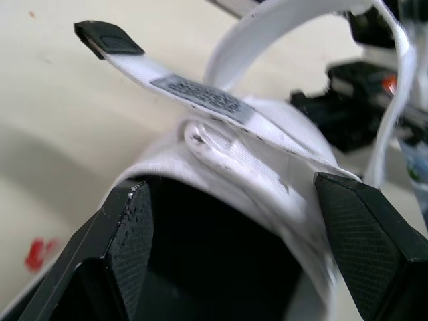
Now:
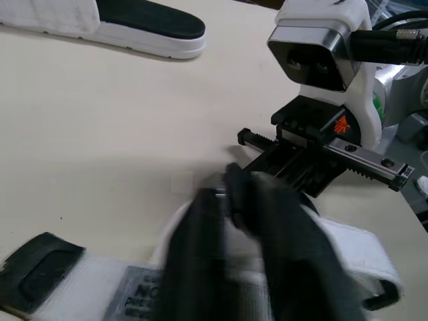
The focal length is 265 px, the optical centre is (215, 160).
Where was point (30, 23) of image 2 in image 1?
out of view
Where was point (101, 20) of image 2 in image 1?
out of view
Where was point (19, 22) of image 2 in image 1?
out of view
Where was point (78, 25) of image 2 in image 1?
out of view
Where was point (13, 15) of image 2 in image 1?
out of view
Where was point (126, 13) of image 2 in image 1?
out of view
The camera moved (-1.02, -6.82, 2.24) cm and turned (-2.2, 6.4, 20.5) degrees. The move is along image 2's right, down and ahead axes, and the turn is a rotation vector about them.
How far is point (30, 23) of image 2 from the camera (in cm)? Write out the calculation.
Same point in image 1: out of view, so can't triangulate
Depth ≈ 26.5 cm
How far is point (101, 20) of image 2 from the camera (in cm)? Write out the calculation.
Same point in image 1: out of view, so can't triangulate
Depth ≈ 27.2 cm
